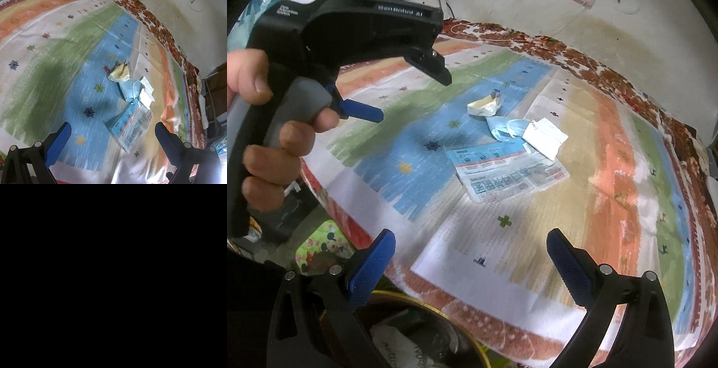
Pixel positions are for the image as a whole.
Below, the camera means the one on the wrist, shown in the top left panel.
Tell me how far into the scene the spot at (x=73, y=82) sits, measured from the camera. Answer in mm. 199 millimetres
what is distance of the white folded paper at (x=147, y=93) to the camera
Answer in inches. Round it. 12 inches
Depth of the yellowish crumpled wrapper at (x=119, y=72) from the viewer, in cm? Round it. 24 centimetres
